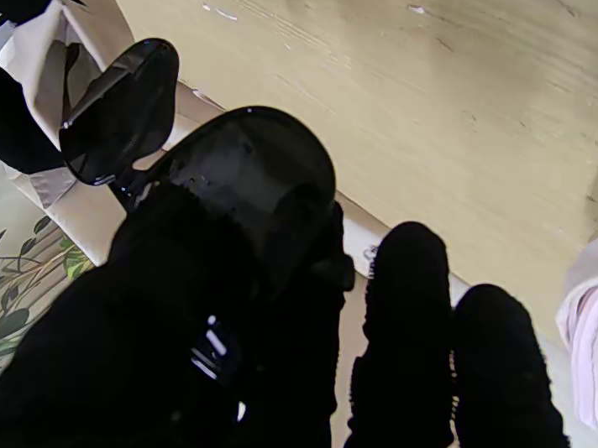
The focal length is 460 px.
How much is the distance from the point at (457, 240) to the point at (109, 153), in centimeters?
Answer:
That's roughly 40.2 centimeters.
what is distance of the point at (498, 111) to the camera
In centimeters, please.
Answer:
I'd say 32.7 centimeters.
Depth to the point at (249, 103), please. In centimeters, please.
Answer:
Its depth is about 69.2 centimeters.
